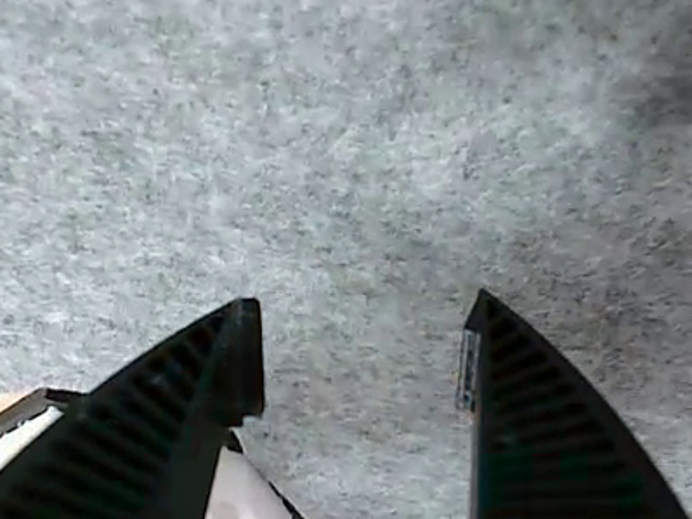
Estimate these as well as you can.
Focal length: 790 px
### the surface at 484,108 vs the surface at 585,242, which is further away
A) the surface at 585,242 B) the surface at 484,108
A

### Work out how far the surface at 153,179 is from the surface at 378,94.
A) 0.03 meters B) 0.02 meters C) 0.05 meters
C

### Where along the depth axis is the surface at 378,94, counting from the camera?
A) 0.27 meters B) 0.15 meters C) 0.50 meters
B

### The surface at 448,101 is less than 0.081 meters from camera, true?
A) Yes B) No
B

